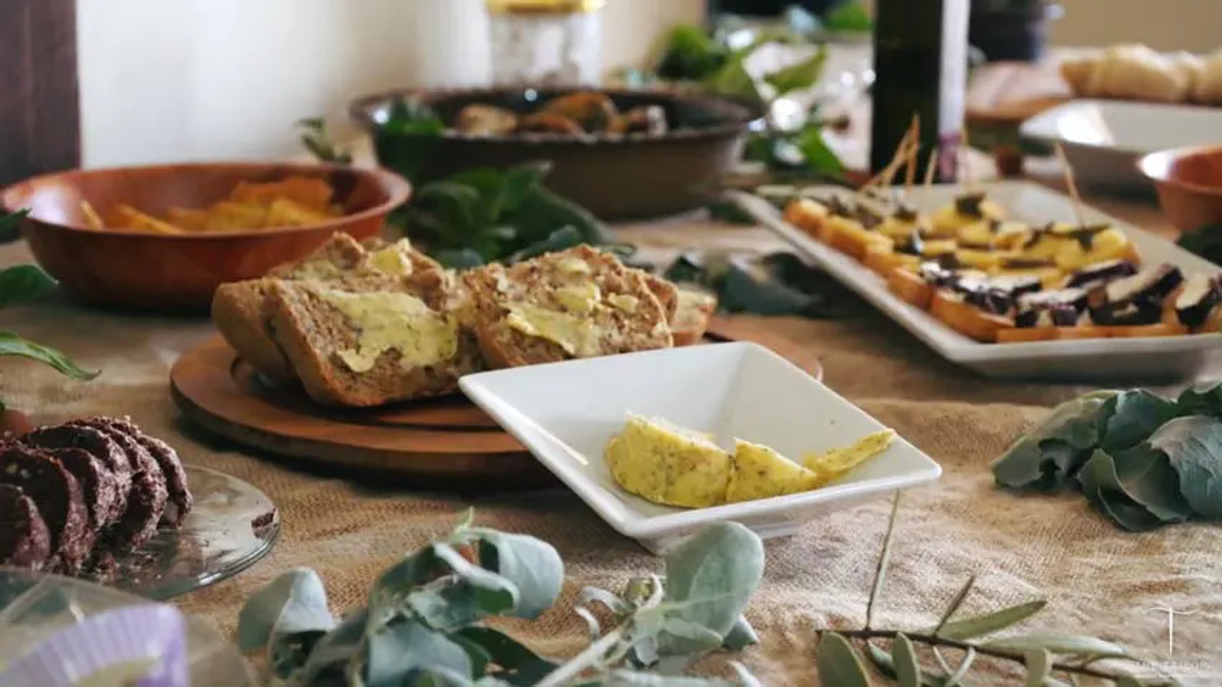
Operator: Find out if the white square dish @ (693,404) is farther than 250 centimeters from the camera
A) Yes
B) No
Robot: B
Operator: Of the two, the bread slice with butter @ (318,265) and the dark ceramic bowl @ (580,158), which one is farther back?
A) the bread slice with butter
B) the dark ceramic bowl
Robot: B
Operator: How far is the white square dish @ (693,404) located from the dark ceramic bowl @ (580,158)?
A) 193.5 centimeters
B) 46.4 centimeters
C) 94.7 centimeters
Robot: B
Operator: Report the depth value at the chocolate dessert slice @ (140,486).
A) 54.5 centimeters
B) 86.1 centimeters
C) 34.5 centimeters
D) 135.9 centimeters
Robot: B
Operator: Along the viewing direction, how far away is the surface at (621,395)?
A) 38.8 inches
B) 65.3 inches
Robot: A
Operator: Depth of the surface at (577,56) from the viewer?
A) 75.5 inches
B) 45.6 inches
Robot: A
